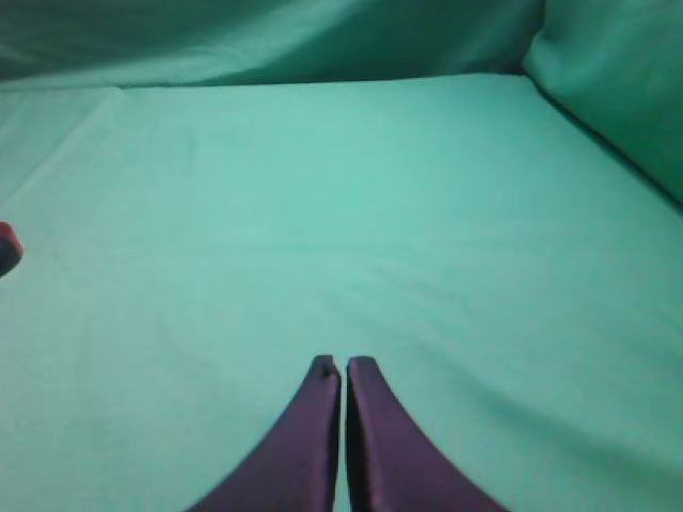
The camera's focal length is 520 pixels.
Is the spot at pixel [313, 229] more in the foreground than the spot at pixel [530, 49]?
yes
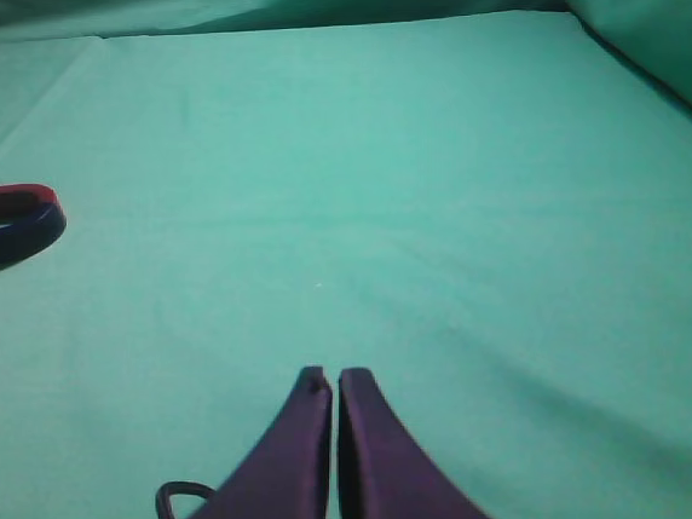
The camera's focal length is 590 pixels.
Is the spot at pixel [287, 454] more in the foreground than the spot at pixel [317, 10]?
yes
